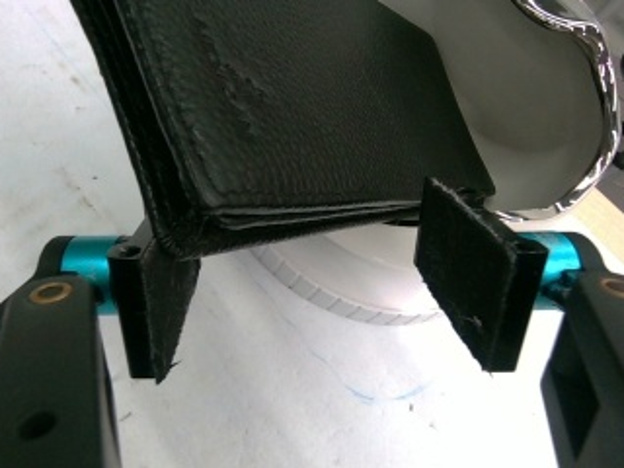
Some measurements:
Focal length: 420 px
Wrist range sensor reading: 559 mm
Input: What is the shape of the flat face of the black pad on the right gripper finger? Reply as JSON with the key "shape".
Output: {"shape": "rectangular"}
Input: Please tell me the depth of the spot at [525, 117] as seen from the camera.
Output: It's about 0.186 m away.
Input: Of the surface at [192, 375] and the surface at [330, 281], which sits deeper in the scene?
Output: The more distant is the surface at [330, 281].
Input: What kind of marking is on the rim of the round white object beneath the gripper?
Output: Evenly spaced short lines or ridges
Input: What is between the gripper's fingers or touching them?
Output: A black leather-like wallet or case
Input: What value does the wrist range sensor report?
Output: 559 mm
